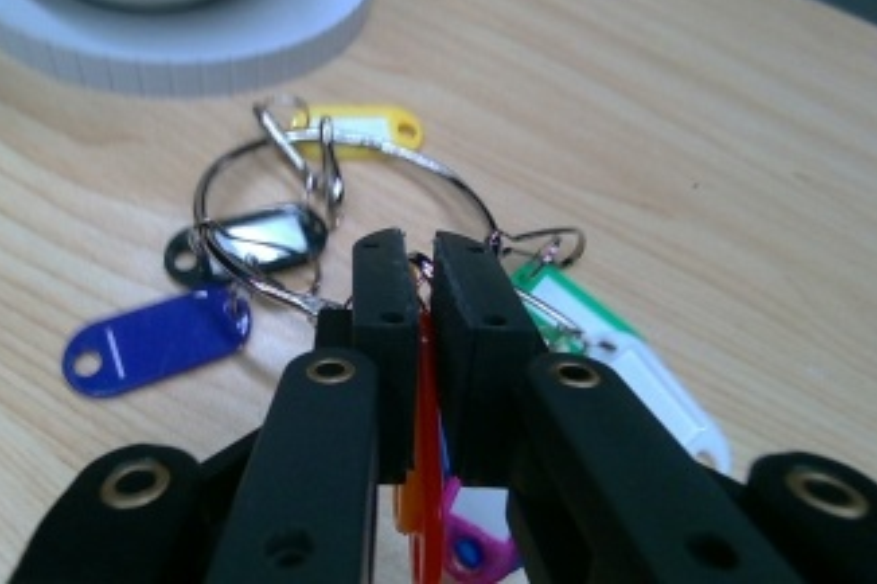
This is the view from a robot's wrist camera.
**Report the longest visible dimension of the blue tag at pixel (138, 348).
(1) 1.0 centimeters
(2) 2.1 centimeters
(3) 4.7 centimeters
(4) 10.3 centimeters**
(3) 4.7 centimeters

**How far is the yellow tag at pixel (388, 122) from where the picture was taken?
(1) 21.3 centimeters
(2) 9.9 centimeters
(3) 4.6 centimeters
(4) 2.2 centimeters**
(1) 21.3 centimeters

**how far away is the blue tag at pixel (138, 348) from the camera in this shot
(1) 23.4 centimeters
(2) 14.9 centimeters**
(2) 14.9 centimeters

